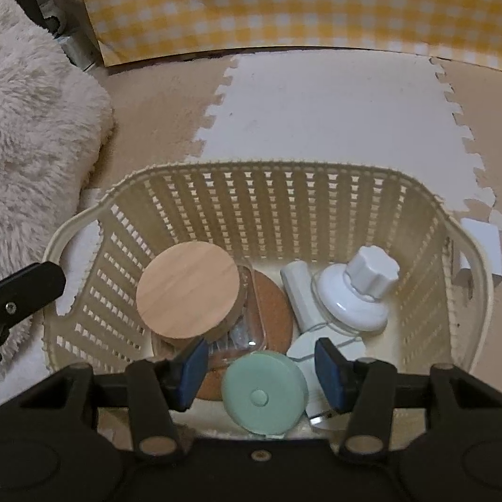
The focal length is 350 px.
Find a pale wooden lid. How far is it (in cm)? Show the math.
Position in the image: (189, 289)
Endpoints: (139, 314), (236, 266)
Apparent size = √((236 - 139)² + (314 - 266)²) = 108 px
True size ≈ 6.7 cm
Depth = focal length · true size / apparent size = 350 · 6.7 / 108 = 21.7 cm
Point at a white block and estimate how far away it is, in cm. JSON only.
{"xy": [486, 233], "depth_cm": 22.4}
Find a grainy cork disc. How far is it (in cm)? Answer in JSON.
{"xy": [276, 310], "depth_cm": 22.8}
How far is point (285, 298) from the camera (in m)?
0.23
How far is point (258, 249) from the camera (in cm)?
24.6
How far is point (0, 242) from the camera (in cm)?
21.0
